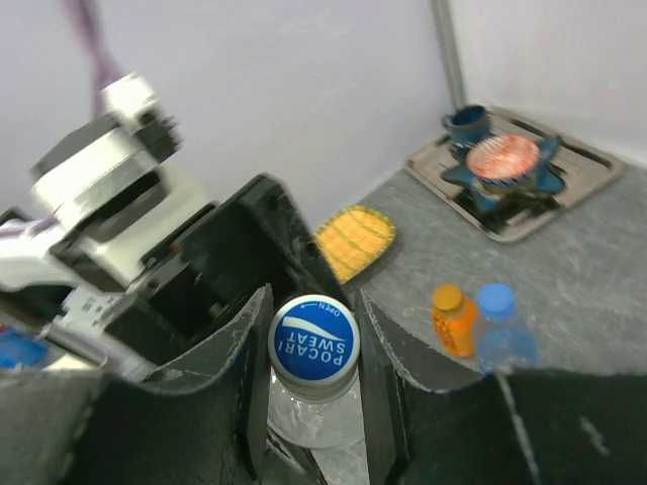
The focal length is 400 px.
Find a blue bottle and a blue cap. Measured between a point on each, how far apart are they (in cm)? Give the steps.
Blue bottle: at (503, 341), depth ≈ 39.4 cm
Blue cap: at (495, 297), depth ≈ 37.0 cm
Difference in the image plane ≈ 5.1 cm
Depth difference = 39.4 − 37.0 = 2.4 cm
Distance = √(difference in the image plane² + depth difference²) = √(5.1² + 2.4²) = 5.6 cm
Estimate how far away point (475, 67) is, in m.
0.869
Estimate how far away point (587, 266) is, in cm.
58.1
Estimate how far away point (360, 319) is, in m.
0.126
